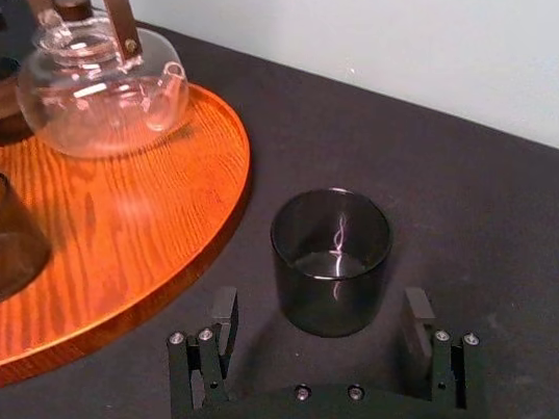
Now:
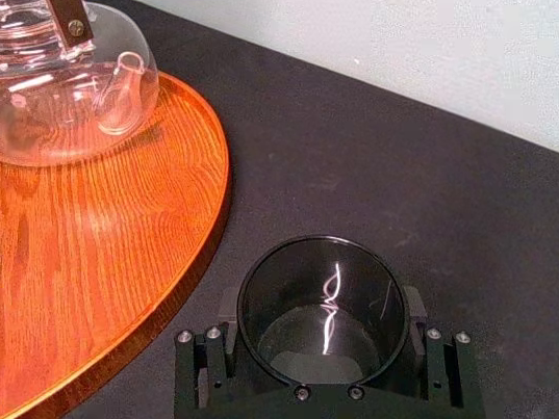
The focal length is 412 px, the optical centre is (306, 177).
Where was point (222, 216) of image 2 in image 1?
[246, 190]
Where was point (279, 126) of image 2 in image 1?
[288, 123]
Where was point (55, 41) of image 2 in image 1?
[111, 58]
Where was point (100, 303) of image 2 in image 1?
[155, 253]
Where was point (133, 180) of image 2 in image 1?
[172, 166]
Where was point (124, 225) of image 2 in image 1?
[168, 199]
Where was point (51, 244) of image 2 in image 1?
[112, 214]
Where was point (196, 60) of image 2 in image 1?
[214, 74]
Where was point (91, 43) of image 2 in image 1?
[140, 58]
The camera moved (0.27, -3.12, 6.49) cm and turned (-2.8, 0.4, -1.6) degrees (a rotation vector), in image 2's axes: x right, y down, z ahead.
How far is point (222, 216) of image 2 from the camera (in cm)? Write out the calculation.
Same point in image 1: (246, 190)
Lens distortion: small
With the camera's turn undone = (246, 190) rotated by (2.8, -0.4, 1.6) degrees = (243, 168)
Disparity in y = 168 − 216 = -48 px
Pixels from centre = 168 − 177 = -9 px
Depth = (focal length × move down − pixels from centre × move ahead) / disparity = (412 × (-3.12) − (-9) × 6.49) / (-48) = (-1285.44 − (-58.41)) / (-48) = -1227.03 / (-48) = 25.6 cm
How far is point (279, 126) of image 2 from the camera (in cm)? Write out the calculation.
Same point in image 1: (288, 123)
Lens distortion: small
With the camera's turn undone = (288, 123) rotated by (2.8, -0.4, 1.6) degrees = (287, 102)
Disparity in y = 102 − 126 = -24 px
Pixels from centre = 102 − 177 = -75 px
Depth = (focal length × move down − pixels from centre × move ahead) / disparity = (412 × (-3.12) − (-75) × 6.49) / (-24) = (-1285.44 − (-486.75)) / (-24) = -798.69 / (-24) = 33.3 cm
